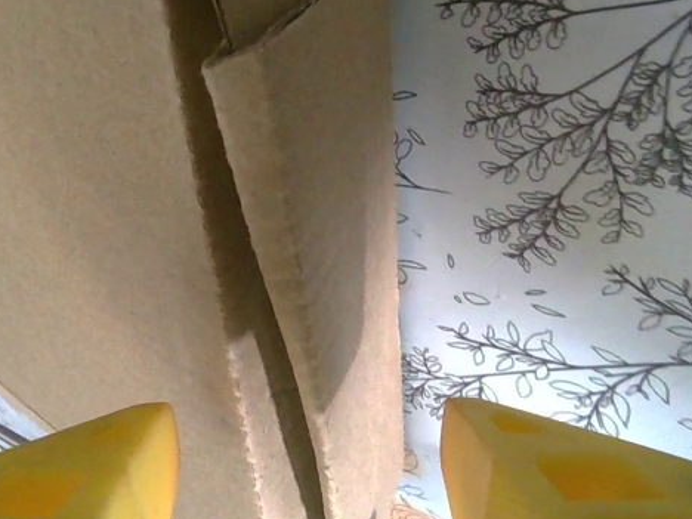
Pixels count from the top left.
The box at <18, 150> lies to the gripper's left.
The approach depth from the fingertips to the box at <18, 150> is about 0.02 m.
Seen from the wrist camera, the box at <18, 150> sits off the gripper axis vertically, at 0.04 m up.
